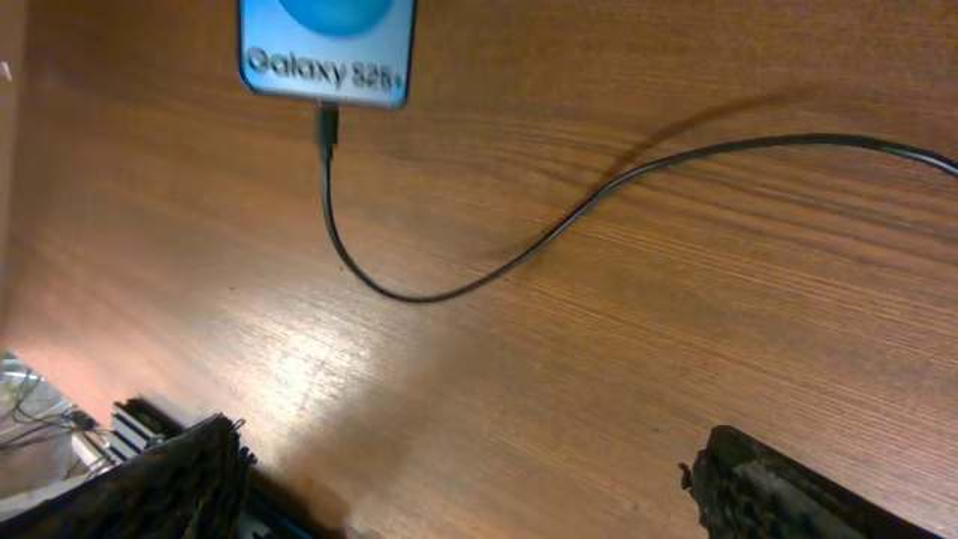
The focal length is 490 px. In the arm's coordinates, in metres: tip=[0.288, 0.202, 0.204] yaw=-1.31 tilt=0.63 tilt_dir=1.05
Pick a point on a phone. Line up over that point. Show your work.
Phone: at (324, 47)
Going straight down, the gripper lands at: (643, 329)
Gap right in the image ≈ -0.117 m
Gap up in the image ≈ 0.134 m
Image right, in the arm's axes = (cos(yaw), sin(yaw)) = (cos(-1.31), sin(-1.31)) = (0.258, -0.966)
Image up, in the arm's axes = (-sin(yaw), cos(yaw)) = (0.966, 0.258)
Move = gap right * image right + gap up * image up = -0.117 * (0.258, -0.966) + 0.134 * (0.966, 0.258) = (0.099, 0.148) m
New position = tip + move = (0.288, 0.202) + (0.099, 0.148) = (0.387, 0.350) m
Length of the move = sqrt(0.099^2 + 0.148^2) = 0.178 m
Already lined up (within 0.02 m)? 0.178 >= 0.02, so no
